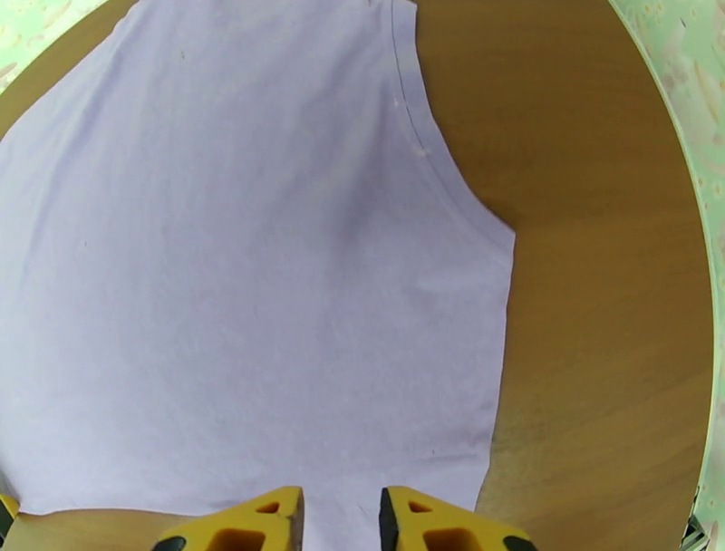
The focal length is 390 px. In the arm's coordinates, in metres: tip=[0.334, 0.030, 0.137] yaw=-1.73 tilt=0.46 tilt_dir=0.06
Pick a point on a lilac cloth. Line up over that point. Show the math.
Lilac cloth: pixel (236, 273)
Going straight down, the gripper lands at: (383, 380)
Offset right in the image: about -0.087 m
Offset up in the image: about 0.062 m
Image right, in the arm's axes = (cos(yaw), sin(yaw)) = (cos(-1.73), sin(-1.73)) = (-0.159, -0.987)
Image up, in the arm's axes = (-sin(yaw), cos(yaw)) = (0.987, -0.159)
Move = offset right * image right + offset up * image up = -0.087 * (-0.159, -0.987) + 0.062 * (0.987, -0.159) = (0.075, 0.076) m
Goal = tip + move = (0.334, 0.030) + (0.075, 0.076) = (0.409, 0.106) m
Distance to move = sqrt(0.075^2 + 0.076^2) = 0.107 m
Lined up already (within 0.02 m)? 0.107 >= 0.02, so no
